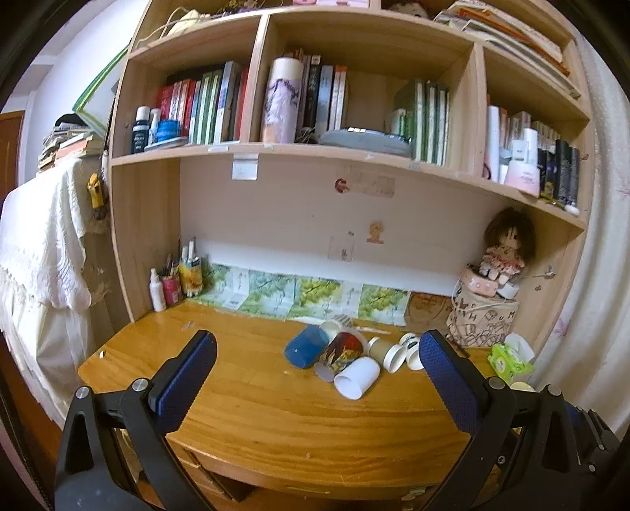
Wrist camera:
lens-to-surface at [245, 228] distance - 725 mm
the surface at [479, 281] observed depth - 574 mm
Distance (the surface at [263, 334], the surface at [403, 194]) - 543 mm
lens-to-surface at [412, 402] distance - 429 mm
